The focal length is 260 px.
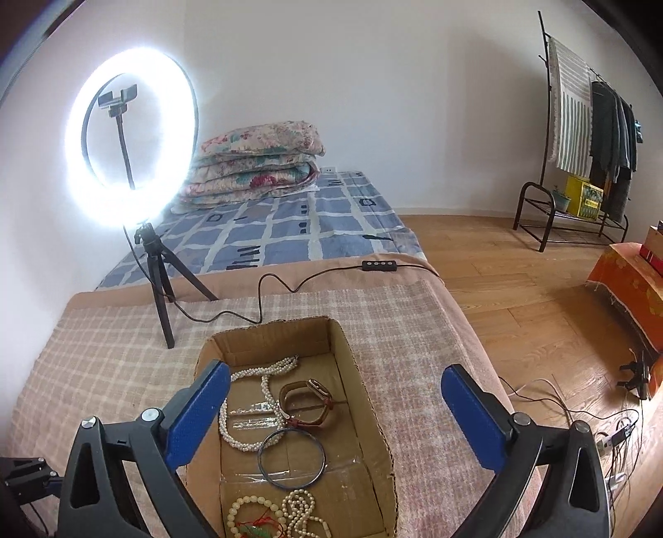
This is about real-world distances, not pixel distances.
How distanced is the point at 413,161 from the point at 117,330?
65.14 inches

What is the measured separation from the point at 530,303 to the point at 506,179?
114.0cm

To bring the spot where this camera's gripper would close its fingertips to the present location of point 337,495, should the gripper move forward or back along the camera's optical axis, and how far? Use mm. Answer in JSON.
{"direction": "forward", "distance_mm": 54}

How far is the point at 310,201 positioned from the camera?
0.926 meters

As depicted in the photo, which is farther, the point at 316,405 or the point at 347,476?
the point at 316,405

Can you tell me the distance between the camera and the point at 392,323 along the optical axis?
14.98 inches

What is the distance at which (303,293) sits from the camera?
45.0 centimetres

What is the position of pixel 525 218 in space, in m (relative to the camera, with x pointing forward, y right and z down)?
(1.530, 1.498, -0.546)

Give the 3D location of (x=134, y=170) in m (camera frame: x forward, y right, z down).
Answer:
(0.240, -0.271, -0.160)

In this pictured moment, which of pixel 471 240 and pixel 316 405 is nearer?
pixel 316 405

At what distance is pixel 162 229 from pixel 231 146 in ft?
1.472

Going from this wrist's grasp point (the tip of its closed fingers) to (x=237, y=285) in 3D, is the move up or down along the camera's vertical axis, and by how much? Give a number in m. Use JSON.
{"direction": "up", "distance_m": 0.042}

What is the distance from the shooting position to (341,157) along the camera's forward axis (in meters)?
1.391

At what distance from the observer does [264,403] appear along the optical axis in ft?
0.898

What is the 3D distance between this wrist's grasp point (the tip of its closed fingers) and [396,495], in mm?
131

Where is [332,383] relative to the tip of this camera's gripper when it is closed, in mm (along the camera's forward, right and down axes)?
(167, -3, 80)

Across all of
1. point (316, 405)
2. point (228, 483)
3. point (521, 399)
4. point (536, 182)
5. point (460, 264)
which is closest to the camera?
point (228, 483)

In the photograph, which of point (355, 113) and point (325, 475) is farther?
point (355, 113)

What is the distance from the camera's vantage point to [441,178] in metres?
1.476

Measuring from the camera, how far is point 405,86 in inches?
44.01

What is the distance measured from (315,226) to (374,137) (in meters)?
0.969

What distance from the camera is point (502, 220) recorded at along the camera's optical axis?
1556mm

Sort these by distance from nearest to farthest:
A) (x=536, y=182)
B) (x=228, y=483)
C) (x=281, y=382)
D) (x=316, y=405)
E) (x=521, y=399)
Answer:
(x=228, y=483)
(x=316, y=405)
(x=281, y=382)
(x=521, y=399)
(x=536, y=182)

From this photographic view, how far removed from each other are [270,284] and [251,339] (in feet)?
0.605

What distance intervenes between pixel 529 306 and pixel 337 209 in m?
0.883

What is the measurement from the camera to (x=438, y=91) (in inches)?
44.10

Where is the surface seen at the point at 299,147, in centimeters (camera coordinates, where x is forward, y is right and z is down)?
(87.0, -13.2, -54.2)
